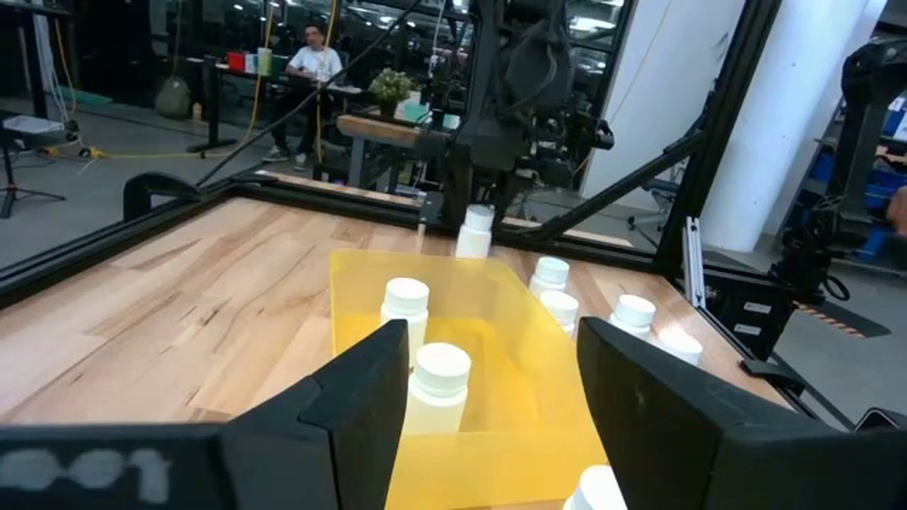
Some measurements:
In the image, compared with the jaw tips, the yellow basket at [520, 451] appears lower.
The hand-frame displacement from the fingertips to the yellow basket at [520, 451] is 2.6cm right, 13.7cm down and 11.3cm forward.
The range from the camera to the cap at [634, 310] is 44.4cm.
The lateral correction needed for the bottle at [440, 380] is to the left.
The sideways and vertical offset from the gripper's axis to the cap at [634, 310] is 16.0cm right and 14.2cm down.
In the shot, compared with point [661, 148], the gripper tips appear lower.
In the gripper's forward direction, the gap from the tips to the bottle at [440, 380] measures 14.3cm.
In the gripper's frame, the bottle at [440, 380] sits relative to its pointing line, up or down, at 11.0cm down.
